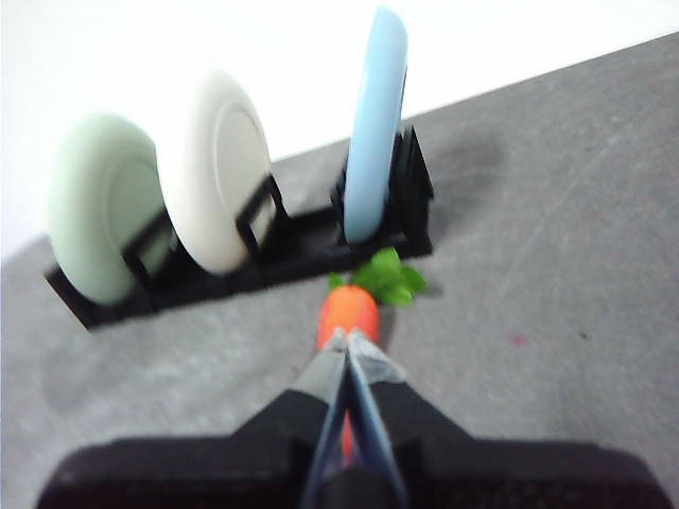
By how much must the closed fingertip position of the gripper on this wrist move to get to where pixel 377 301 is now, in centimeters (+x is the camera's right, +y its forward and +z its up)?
(2.3, 24.4, -1.3)

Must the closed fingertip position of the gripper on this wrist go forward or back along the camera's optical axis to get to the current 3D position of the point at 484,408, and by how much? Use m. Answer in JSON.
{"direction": "forward", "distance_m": 0.137}

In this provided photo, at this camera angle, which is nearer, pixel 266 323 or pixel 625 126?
pixel 266 323

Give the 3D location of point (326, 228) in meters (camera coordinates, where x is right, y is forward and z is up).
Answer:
(-0.024, 0.524, 0.027)

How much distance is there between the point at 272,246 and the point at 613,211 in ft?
1.055

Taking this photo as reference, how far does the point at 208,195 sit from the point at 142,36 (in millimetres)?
491

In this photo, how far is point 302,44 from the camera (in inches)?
28.13

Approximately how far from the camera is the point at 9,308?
711mm

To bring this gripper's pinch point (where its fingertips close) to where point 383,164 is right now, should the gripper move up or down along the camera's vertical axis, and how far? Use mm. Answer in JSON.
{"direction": "up", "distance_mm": 92}

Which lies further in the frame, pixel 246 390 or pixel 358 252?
pixel 358 252

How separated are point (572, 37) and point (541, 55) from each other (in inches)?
1.71

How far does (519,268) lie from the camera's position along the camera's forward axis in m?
0.359

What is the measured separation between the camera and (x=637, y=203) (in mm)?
370

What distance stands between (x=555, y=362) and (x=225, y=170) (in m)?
0.311

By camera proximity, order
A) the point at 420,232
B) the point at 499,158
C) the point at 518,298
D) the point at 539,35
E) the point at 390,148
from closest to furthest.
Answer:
the point at 518,298 < the point at 390,148 < the point at 420,232 < the point at 499,158 < the point at 539,35

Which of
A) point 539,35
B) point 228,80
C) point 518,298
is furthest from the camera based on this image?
point 539,35

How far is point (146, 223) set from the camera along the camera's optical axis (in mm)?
525

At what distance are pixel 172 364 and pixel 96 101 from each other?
595 mm

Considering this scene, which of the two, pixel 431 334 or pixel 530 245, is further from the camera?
pixel 530 245

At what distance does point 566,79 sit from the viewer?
644 millimetres

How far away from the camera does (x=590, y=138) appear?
19.08 inches

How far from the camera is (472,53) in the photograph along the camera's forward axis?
2.279 ft

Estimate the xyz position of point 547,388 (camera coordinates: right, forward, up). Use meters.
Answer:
(0.111, 0.266, -0.075)

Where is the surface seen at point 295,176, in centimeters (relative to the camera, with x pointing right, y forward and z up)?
(-7.9, 72.1, 11.6)

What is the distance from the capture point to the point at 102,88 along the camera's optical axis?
0.803 m

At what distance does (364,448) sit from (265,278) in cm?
37.5

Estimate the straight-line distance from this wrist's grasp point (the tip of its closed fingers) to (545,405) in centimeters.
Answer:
17.4
